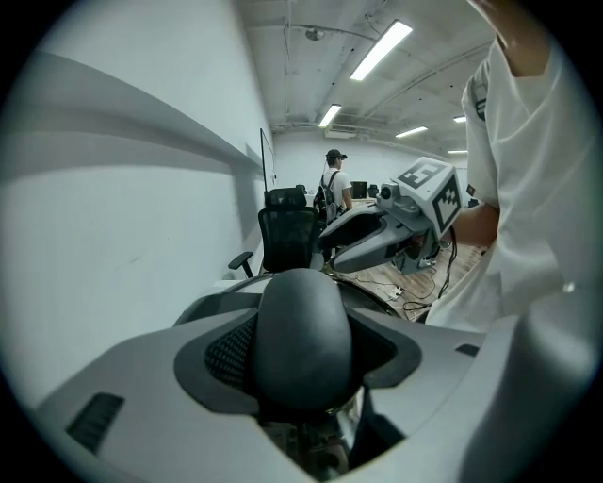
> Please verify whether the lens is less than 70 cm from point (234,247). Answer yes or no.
no
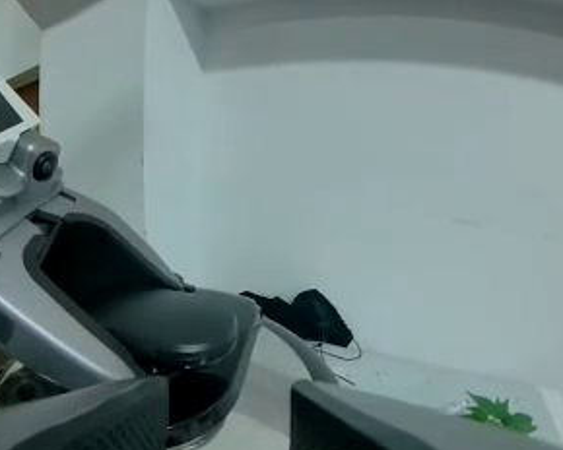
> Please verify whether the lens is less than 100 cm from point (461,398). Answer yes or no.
yes
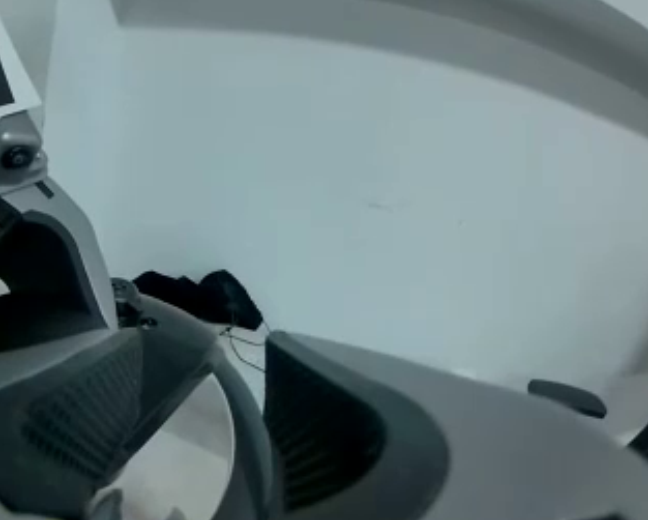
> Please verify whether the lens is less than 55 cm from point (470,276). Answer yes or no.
no
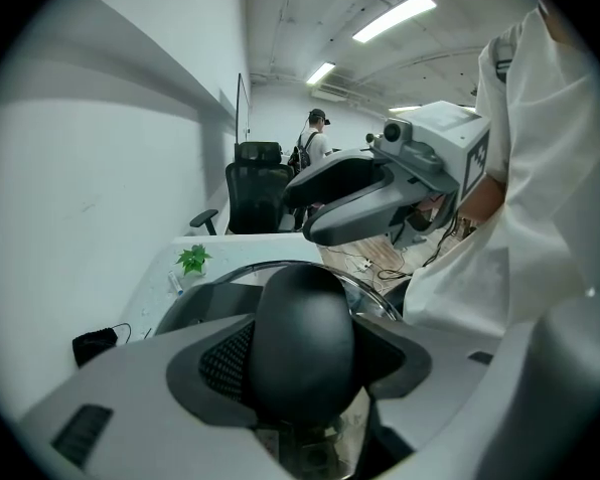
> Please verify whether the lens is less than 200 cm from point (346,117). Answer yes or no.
no
